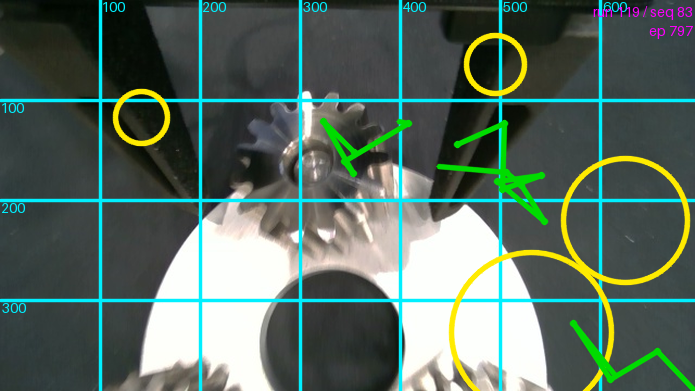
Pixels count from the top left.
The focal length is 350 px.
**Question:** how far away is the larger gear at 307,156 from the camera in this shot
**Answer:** ~11.0 cm

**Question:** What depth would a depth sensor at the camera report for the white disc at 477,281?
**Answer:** ~12.1 cm

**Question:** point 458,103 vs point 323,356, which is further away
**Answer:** point 323,356

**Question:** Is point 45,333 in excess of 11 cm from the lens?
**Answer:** yep

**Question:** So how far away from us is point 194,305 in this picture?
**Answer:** ~12.9 cm

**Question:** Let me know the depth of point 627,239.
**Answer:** ~12.6 cm

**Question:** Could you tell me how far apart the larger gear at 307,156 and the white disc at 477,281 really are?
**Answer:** ~7.2 cm

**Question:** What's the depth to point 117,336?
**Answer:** ~14.0 cm

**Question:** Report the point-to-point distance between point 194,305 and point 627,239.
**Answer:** ~15.9 cm

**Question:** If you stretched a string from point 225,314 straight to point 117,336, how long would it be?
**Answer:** ~5.2 cm

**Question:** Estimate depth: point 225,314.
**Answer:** ~12.7 cm

